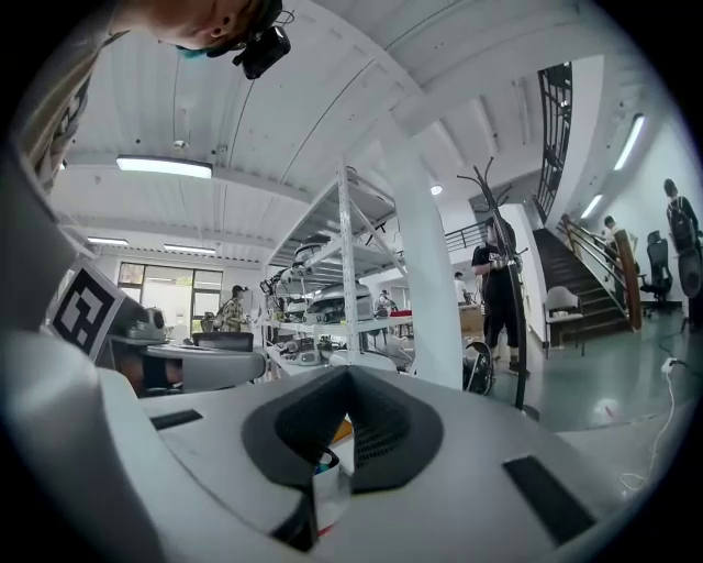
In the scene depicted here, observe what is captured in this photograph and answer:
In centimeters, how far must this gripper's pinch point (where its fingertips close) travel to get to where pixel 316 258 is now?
83.8

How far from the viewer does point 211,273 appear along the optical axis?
390.7cm

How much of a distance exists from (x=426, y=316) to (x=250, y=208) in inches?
109.26

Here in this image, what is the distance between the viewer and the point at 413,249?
0.92m

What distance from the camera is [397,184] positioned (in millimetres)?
1013

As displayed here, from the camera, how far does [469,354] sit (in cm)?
102.0

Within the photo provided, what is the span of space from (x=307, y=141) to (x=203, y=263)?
14.754 ft

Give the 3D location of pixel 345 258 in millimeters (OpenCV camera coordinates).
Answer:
(-26, -94, 714)

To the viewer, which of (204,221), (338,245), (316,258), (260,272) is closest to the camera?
(338,245)

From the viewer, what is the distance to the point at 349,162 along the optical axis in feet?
4.77

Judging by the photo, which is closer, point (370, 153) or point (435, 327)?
point (435, 327)

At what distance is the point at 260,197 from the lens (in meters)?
2.07

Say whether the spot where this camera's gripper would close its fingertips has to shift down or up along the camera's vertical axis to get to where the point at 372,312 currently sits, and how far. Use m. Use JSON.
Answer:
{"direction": "down", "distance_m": 0.154}

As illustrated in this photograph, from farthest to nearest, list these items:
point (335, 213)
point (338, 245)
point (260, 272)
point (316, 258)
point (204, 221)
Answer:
1. point (260, 272)
2. point (204, 221)
3. point (335, 213)
4. point (316, 258)
5. point (338, 245)

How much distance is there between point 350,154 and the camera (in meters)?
1.45

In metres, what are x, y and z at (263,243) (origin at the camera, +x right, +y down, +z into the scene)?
(-1.892, -0.793, 3.266)

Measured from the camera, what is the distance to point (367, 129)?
125.3 centimetres

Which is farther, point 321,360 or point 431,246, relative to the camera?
point 321,360

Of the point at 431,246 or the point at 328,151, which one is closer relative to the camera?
the point at 431,246

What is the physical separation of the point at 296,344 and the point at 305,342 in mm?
103

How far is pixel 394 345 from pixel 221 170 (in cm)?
393.6

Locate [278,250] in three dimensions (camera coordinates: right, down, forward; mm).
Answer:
(-768, -320, 1648)

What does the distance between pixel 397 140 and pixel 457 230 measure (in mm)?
5426

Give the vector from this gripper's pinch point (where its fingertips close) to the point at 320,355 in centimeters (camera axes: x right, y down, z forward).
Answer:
(-25.1, 56.9, 118.3)

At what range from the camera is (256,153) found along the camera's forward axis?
1351 mm

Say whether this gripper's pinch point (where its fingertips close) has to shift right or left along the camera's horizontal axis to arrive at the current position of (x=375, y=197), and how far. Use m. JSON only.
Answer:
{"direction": "right", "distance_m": 0.161}

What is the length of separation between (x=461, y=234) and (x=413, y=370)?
19.261ft
